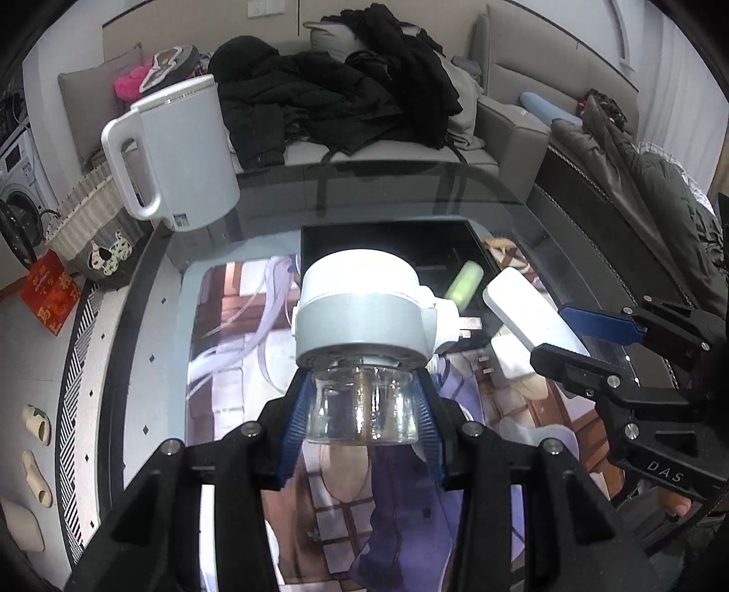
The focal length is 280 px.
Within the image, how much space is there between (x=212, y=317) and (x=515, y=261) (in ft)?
1.287

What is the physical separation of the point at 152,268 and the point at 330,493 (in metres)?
0.361

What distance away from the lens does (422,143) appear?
795 mm

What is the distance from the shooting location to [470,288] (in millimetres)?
206

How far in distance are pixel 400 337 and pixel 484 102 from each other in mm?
1130

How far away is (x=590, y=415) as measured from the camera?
0.215 m

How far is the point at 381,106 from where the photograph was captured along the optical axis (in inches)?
26.59

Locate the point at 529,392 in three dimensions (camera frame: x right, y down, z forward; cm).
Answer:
(16.7, 9.1, 23.6)

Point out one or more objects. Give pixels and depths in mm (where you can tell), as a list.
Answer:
- black open box (387,237): 281 mm
- basket (86,213)

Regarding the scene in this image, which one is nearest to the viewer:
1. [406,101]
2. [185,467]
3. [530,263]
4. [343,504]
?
[185,467]

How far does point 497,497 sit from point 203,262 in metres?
0.376

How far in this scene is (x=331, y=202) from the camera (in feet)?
1.355

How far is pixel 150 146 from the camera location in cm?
24.4

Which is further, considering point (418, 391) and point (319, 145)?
point (319, 145)

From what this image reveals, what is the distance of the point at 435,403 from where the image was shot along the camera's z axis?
90mm

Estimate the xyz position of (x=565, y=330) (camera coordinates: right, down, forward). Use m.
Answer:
(0.121, 0.017, 0.134)

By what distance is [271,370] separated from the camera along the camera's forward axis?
24.1 centimetres

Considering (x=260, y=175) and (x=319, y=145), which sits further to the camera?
(x=319, y=145)
